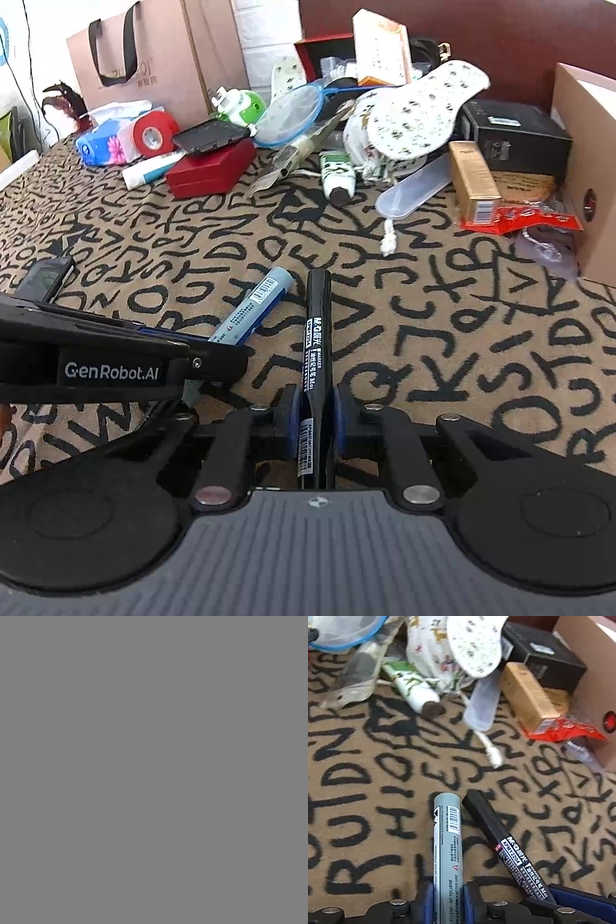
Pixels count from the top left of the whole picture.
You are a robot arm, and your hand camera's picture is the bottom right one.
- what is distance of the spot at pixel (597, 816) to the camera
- ~26.3cm
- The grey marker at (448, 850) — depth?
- ~16.0cm
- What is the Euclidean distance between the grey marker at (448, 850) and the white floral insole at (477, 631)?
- ~26.4cm
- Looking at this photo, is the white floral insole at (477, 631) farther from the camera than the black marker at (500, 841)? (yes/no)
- Yes
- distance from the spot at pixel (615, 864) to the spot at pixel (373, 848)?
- ~19.3cm
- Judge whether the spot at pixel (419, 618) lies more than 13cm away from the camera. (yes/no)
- Yes
